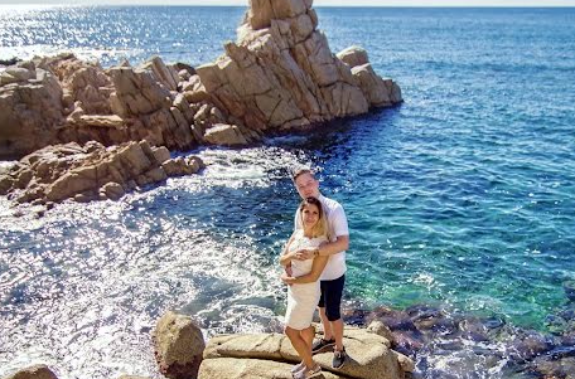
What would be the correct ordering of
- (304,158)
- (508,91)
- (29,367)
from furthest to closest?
(508,91) > (304,158) > (29,367)

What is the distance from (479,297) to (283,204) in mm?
10363

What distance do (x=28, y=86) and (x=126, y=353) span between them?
23102mm

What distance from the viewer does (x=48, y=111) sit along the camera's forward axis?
30.6 metres

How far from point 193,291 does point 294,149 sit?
17.8 meters

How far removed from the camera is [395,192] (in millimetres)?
23677

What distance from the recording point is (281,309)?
45.4ft

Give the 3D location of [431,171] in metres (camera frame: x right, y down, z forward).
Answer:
(7.67, -0.84, 26.42)

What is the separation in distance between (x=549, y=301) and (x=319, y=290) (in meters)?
9.15

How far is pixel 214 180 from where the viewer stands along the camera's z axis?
25819 mm

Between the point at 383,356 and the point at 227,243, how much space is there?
10223 millimetres

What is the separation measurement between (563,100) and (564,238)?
29.7 m

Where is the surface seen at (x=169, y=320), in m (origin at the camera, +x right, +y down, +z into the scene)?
(-2.90, 3.27, 12.18)

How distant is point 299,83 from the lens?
37.2 metres

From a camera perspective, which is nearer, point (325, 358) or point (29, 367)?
point (325, 358)

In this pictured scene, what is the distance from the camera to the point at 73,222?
67.3 ft

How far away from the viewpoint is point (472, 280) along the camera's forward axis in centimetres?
1530

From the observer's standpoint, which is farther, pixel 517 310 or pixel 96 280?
pixel 96 280

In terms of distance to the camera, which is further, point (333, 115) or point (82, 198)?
point (333, 115)

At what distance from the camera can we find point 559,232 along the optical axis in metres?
18.4

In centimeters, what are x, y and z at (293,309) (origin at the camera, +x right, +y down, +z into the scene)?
(11, 206, 835)

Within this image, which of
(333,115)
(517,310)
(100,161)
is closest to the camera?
(517,310)

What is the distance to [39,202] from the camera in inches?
878
